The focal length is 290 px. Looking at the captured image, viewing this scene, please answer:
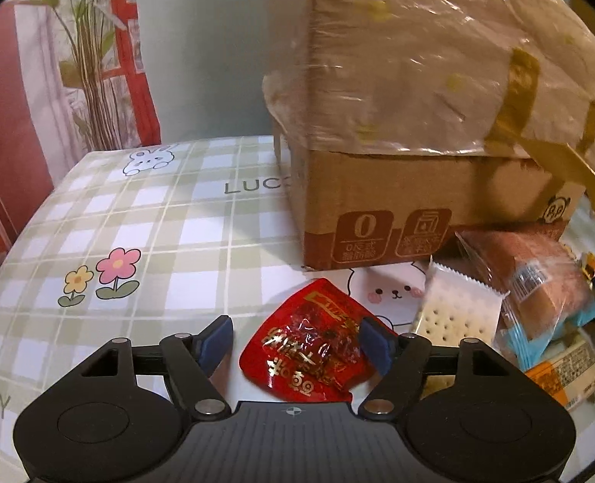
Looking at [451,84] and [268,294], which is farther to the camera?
[268,294]

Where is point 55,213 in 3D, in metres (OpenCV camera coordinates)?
(-0.286, -0.038, 0.248)

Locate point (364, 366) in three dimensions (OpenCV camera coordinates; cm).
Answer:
(3.5, 6.5, 13.8)

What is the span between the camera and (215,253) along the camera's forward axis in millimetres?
206

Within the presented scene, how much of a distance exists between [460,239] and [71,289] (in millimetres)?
296

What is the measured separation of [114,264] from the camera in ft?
0.64

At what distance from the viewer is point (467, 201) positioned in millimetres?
162

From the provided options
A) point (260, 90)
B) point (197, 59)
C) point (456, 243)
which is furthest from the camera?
point (260, 90)

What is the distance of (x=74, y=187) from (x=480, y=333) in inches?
17.39

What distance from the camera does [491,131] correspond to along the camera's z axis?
12.5cm

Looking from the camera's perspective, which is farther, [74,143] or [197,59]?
[197,59]

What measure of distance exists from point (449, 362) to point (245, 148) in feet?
1.06

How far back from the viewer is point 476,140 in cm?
12.9

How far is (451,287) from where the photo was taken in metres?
0.14

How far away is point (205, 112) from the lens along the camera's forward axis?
3.492 feet

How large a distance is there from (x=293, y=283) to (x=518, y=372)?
0.15 meters

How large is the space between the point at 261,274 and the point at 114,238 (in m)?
0.14

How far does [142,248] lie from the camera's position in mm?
208

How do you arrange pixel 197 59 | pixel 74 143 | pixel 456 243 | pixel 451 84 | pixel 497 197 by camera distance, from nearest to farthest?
pixel 451 84
pixel 497 197
pixel 456 243
pixel 74 143
pixel 197 59

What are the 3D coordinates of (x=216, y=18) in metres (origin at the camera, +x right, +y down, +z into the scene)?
(-0.312, -0.884, 0.843)

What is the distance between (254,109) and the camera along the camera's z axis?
126.1cm

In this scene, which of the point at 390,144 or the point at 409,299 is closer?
the point at 390,144

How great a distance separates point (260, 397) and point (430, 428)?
10.5 cm
